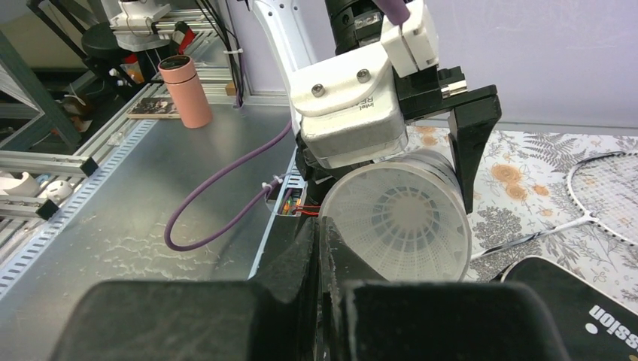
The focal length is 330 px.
Question: For this image, determine the depth of pixel column 156, row 83. No need to be exact.
Answer: 84 centimetres.

Question: which one closer to camera, pixel column 21, row 141 or pixel column 247, row 166?
Answer: Pixel column 247, row 166.

Question: Judging from the image, how far is pixel column 247, row 166 from pixel column 21, row 141? No need to be exact.
Answer: 202 centimetres.

Question: How far does pixel column 40, row 165 sit from pixel column 156, row 83? No need to be exact.
Answer: 34 centimetres.

Question: What's the straight distance from pixel column 61, row 114 over to pixel column 426, row 207? No need to be exact.
Answer: 244 centimetres.

Question: Where along the depth axis is pixel column 40, row 165, counting from the camera? No need to be exact.
Answer: 62 centimetres.

Question: Is pixel column 426, row 207 less than 11 centimetres from the camera? Yes or no?
Answer: No.

Question: Depth of pixel column 61, row 114 from the viewer? No need to be exact.
Answer: 193 centimetres.

